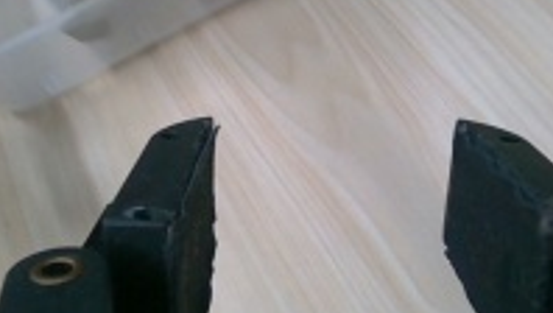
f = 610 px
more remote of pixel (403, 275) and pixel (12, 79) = pixel (12, 79)
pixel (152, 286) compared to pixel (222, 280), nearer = pixel (152, 286)
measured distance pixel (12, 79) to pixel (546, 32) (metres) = 0.23
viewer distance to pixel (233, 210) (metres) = 0.25
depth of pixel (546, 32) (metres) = 0.25
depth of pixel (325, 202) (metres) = 0.24
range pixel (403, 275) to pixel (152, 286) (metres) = 0.16
